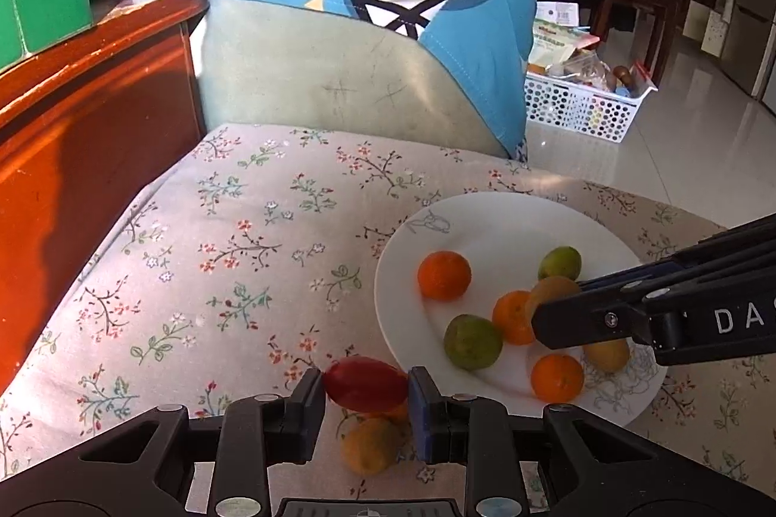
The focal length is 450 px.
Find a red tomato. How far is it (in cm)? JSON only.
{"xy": [363, 385], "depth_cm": 14.7}
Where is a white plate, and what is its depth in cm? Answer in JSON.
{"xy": [503, 232], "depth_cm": 31.7}
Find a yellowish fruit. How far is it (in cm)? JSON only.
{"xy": [608, 355], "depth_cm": 22.7}
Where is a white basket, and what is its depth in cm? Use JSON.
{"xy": [555, 103], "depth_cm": 111.8}
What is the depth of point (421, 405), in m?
0.114
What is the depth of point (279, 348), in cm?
25.7
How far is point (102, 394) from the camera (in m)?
0.225
